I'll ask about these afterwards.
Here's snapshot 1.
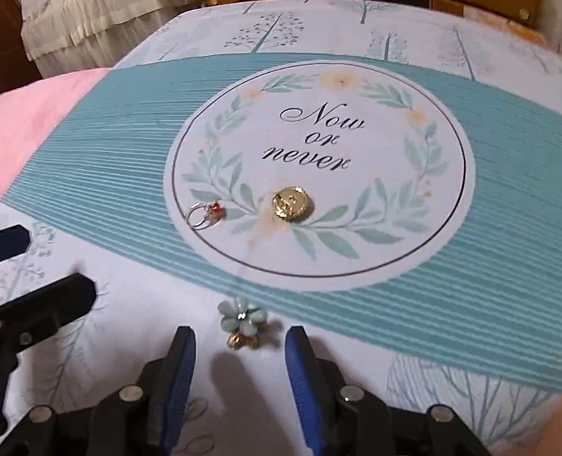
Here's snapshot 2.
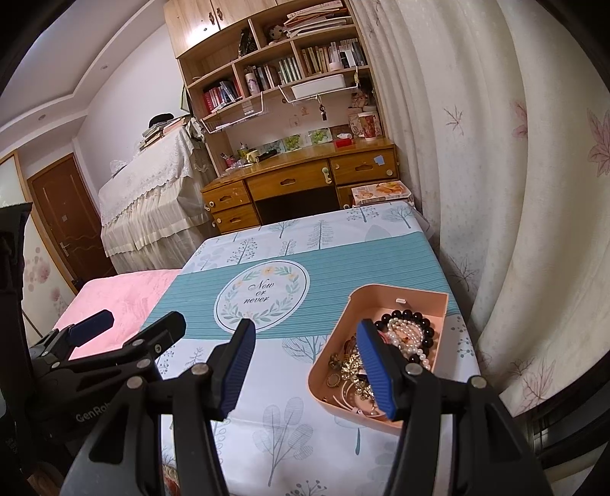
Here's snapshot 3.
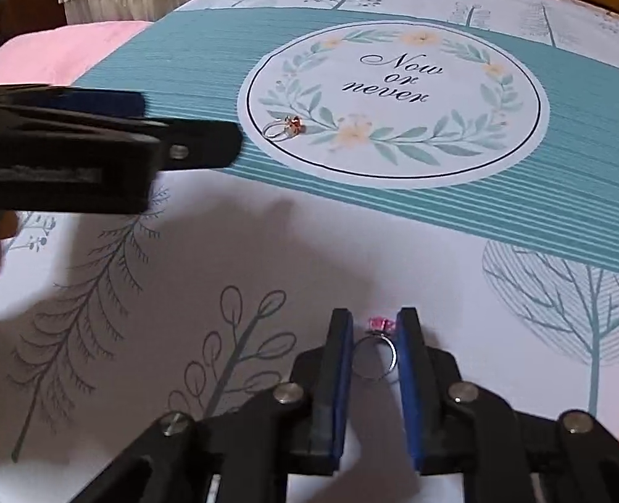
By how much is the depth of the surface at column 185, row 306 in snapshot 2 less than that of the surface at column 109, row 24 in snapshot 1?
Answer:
563 mm
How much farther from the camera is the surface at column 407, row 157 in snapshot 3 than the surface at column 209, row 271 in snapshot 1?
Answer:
25 mm
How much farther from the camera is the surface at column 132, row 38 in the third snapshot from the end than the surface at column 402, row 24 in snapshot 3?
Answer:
833 mm
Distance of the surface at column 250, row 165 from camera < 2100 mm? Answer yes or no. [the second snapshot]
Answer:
Yes
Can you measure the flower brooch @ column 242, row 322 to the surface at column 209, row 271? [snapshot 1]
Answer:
36 mm
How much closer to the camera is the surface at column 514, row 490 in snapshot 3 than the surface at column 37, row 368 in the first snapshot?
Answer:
88 mm
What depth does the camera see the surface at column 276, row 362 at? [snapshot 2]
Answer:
312 mm
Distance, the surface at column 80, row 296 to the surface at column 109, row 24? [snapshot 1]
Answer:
1539 mm
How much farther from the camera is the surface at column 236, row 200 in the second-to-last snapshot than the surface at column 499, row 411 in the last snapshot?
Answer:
1275 mm
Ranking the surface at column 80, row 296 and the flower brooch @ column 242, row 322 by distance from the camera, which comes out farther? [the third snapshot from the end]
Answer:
The flower brooch @ column 242, row 322
